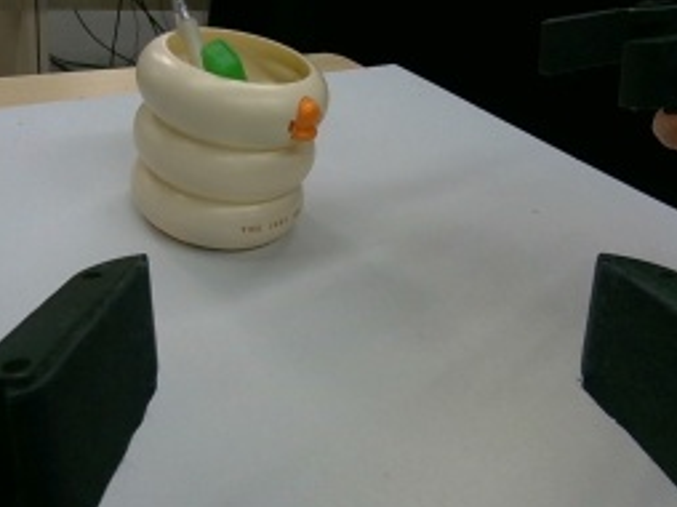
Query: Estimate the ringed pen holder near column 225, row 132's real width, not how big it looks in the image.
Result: About 3.7 in, judging by the image.
